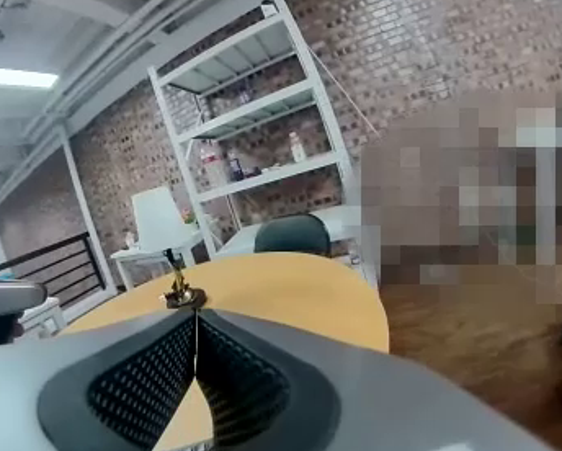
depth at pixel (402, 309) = 1.59 m
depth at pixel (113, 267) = 2.92 m
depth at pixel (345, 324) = 0.53 m
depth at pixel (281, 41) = 1.45 m
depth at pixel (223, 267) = 1.02 m
